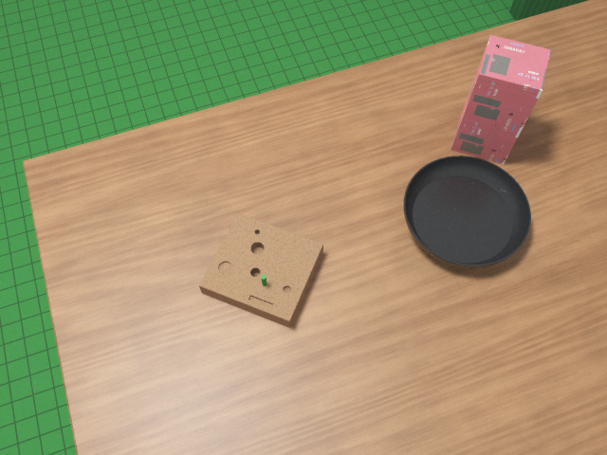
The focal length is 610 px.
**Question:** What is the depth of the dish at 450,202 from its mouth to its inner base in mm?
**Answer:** 21 mm

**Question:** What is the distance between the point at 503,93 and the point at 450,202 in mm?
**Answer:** 130 mm

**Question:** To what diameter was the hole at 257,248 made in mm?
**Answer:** 14 mm

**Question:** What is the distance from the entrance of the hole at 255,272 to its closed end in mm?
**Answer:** 13 mm

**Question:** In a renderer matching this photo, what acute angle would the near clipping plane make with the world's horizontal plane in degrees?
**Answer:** 28°

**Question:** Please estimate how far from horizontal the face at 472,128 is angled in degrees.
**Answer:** 90°

